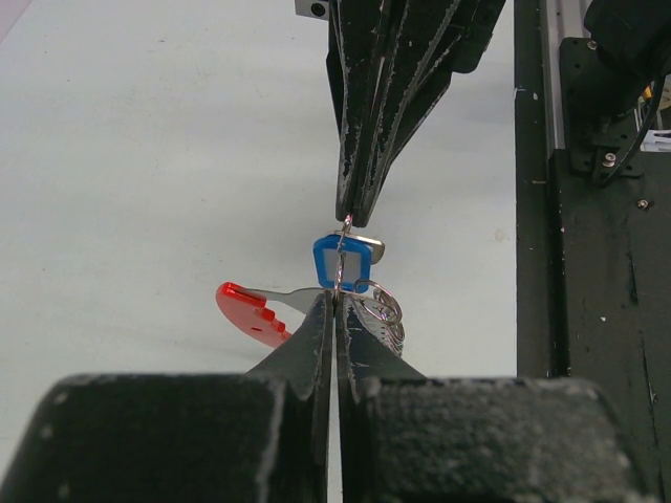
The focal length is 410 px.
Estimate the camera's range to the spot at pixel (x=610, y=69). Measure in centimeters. Close to 39.8cm.
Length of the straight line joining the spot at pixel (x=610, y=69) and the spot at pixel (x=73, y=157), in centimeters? They're about 59.3cm apart.
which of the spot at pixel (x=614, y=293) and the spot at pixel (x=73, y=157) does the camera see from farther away The spot at pixel (x=73, y=157).
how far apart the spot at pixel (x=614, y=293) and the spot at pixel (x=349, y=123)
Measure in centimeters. Around 34.8cm, point to point.
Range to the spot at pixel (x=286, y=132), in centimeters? Estimated at 47.7cm.
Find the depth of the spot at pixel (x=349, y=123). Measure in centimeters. It's about 13.1cm away.
